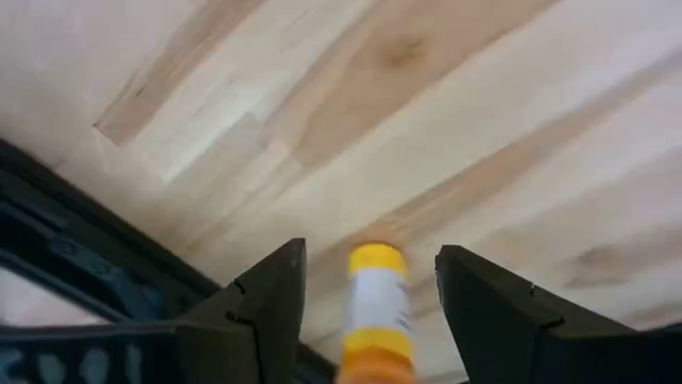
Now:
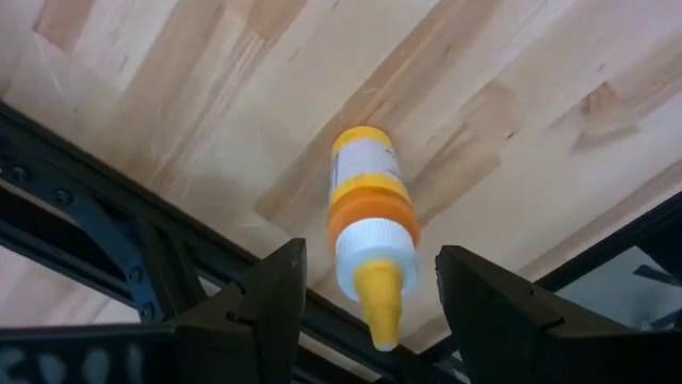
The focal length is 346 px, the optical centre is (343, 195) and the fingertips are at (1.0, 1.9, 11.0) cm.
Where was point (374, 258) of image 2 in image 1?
out of view
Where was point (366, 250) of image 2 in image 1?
out of view
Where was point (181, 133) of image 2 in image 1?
[211, 223]
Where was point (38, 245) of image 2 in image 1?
[82, 297]
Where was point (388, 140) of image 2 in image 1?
[402, 261]
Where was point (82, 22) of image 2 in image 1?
[139, 128]
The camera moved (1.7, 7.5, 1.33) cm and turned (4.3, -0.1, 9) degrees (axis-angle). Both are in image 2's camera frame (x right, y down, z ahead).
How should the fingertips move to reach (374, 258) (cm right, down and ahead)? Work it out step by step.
Same point in image 1: out of view, so can't triangulate
Depth by eye ~ 10.6 cm
Right of the camera = (x - centre x) * depth / focal length = (374 - 343) * 10.6 / 346 = 0.9 cm
Down from the camera = (y - centre y) * depth / focal length = (258 - 195) * 10.6 / 346 = 1.9 cm
From the fingertips = (right, down, depth) - fingertips = (0.9, 1.9, 10.6) - (1.0, 1.9, 11.0) = (-0.1, 0.0, -0.4) cm
Between the fingers? yes
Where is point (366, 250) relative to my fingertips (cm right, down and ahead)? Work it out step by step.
Same point in image 1: out of view, so can't triangulate
Depth by eye ~ 10.6 cm
Right of the camera = (x - centre x) * depth / focal length = (366 - 343) * 10.6 / 346 = 0.7 cm
Down from the camera = (y - centre y) * depth / focal length = (250 - 195) * 10.6 / 346 = 1.7 cm
From the fingertips = (right, down, depth) - fingertips = (0.7, 1.7, 10.6) - (1.0, 1.9, 11.0) = (-0.3, -0.2, -0.4) cm
Between the fingers? yes
